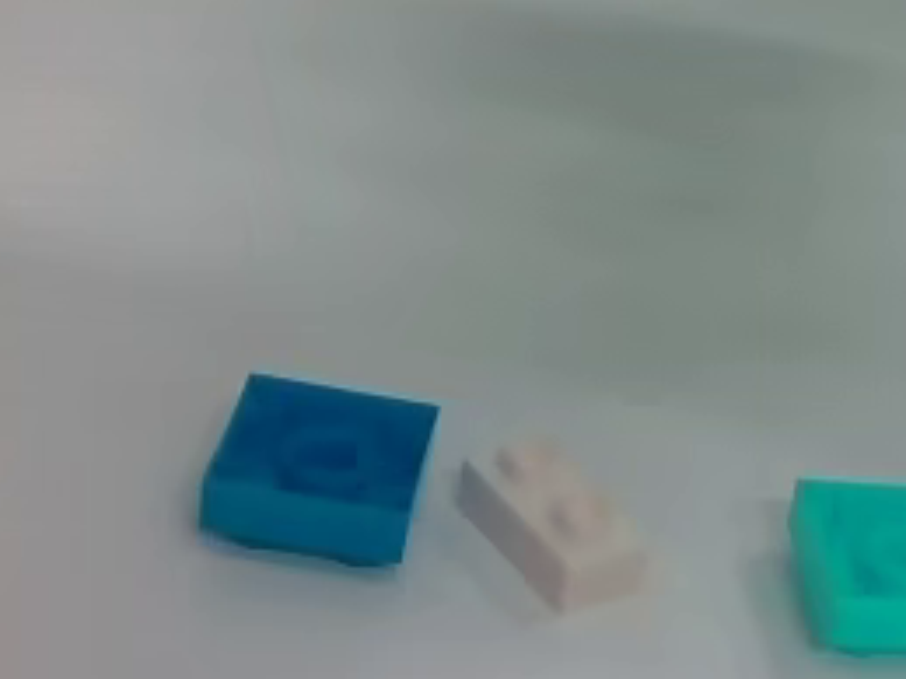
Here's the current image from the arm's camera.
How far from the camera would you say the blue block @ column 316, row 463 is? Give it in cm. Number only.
33.1
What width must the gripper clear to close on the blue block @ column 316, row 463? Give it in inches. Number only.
1.2
